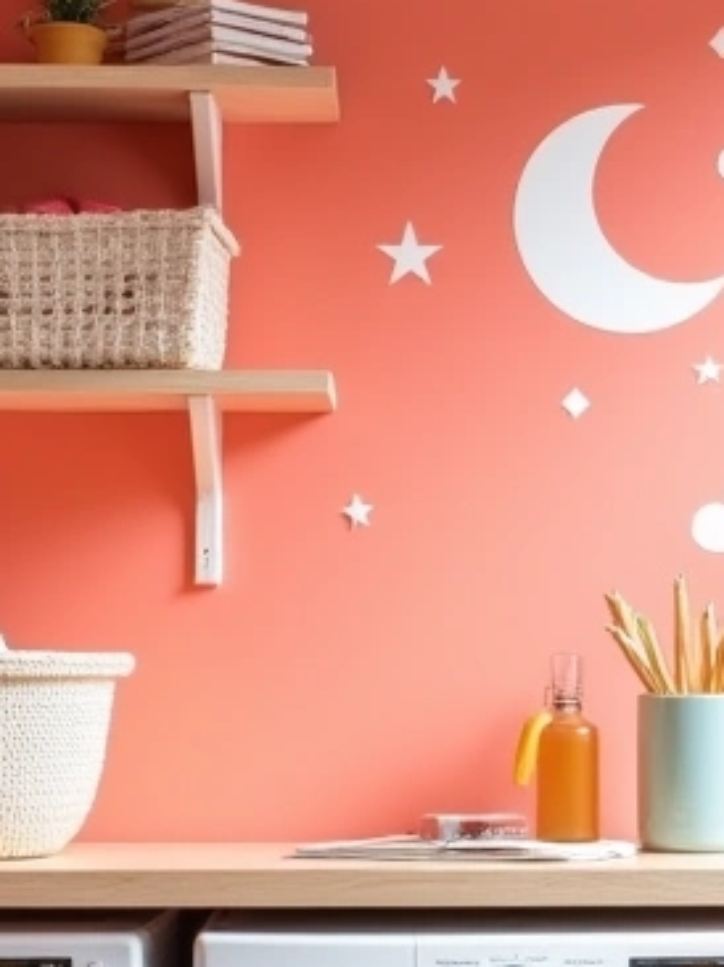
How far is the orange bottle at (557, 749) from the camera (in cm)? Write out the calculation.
Edges: (560, 654), (560, 843)
Actual span ≈ 20.8 cm
Span in pixels = 843 − 654 = 189 px
Focal length ≈ 2400 px
Depth = focal length × actual span / span in pixels = 2400 × 20.8 / 189 = 264.1 cm
